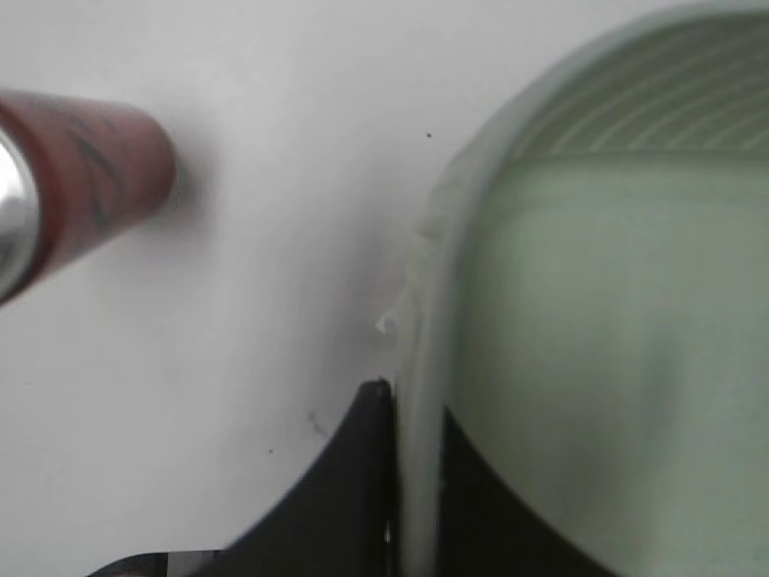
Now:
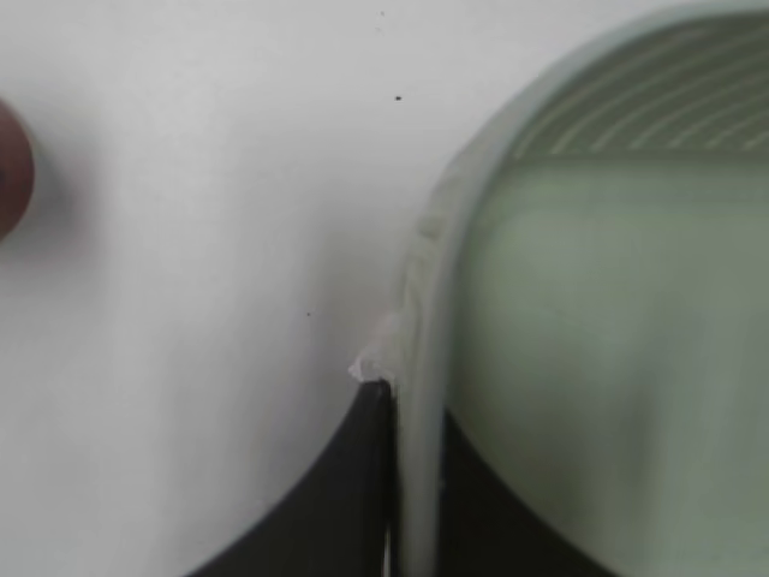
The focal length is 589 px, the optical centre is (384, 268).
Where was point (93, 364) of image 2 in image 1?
[187, 307]
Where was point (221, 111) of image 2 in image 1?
[279, 140]
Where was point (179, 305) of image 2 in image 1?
[245, 270]
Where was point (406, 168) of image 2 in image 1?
[404, 182]
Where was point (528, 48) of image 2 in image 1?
[494, 100]
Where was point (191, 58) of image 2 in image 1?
[260, 104]
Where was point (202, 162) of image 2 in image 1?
[264, 174]
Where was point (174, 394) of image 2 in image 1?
[240, 329]
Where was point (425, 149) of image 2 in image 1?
[418, 169]
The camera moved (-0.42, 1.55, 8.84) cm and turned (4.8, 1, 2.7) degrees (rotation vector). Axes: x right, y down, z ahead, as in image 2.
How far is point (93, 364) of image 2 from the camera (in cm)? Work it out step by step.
Match in image 1: (187, 307)
Lens distortion: small
With the camera's turn undone = (187, 307) rotated by (-4.8, -1, -2.7) degrees = (177, 367)
Parallax in x = 177 - 93 = 84 px
Pixels from centre = 177 - 384 = -207 px
Depth = (focal length * move right - pixels from centre * move ahead) / parallax = (589 * (-0.42) - (-207) * 8.84) / 84 = (-247.38 - (-1829.88)) / 84 = 1582.5 / 84 = 18.8 cm
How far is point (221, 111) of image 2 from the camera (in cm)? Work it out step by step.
Match in image 1: (279, 140)
Lens distortion: small
With the camera's turn undone = (279, 140) rotated by (-4.8, -1, -2.7) degrees = (265, 196)
Parallax in y = 196 - 111 = 85 px
Pixels from centre = 196 - 268 = -72 px
Depth = (focal length * move down - pixels from centre * move ahead) / parallax = (589 * 1.55 - (-72) * 8.84) / 85 = (912.95 - (-636.48)) / 85 = 1549.43 / 85 = 18.2 cm
